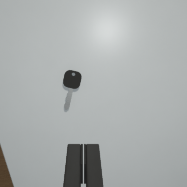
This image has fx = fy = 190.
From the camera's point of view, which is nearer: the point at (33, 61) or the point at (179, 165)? point at (33, 61)
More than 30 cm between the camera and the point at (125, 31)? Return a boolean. False
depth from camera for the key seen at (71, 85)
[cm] 21.1
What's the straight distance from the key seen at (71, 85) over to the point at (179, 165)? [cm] 17.0
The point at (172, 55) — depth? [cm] 21.3
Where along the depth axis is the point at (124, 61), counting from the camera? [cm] 21.2
